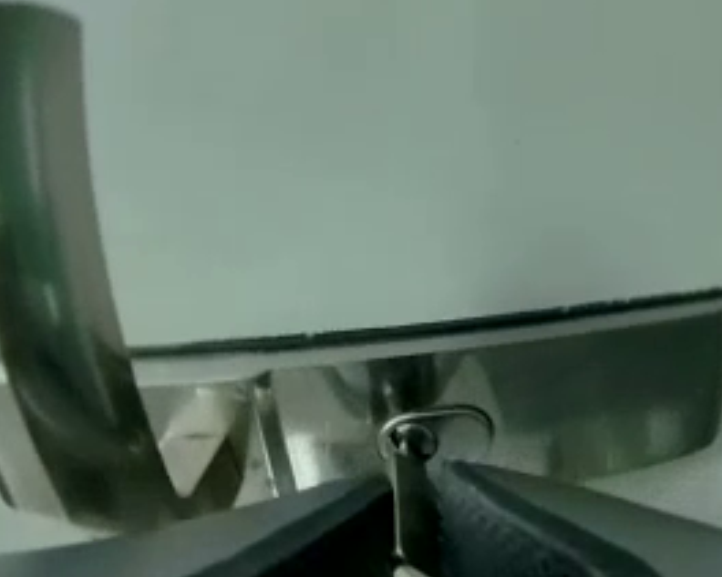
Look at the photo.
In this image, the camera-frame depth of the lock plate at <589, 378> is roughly 5 in.
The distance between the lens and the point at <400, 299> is 5 in.
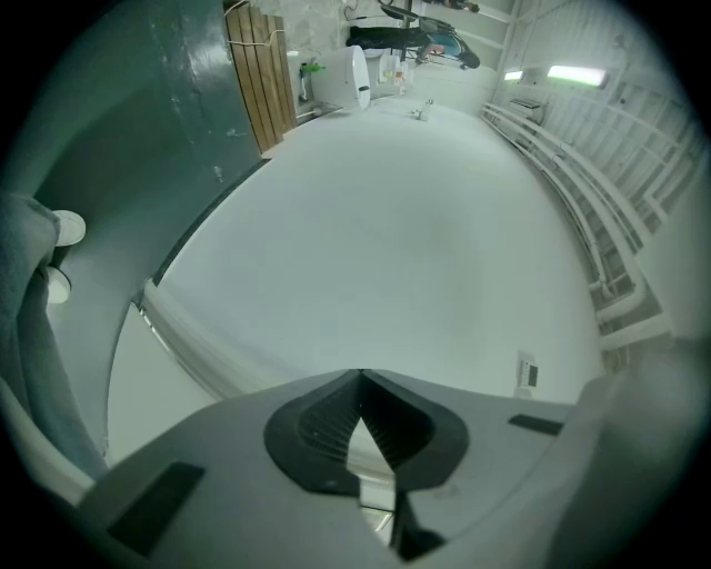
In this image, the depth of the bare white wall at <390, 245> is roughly 22 in.
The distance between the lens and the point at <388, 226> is 24 in.
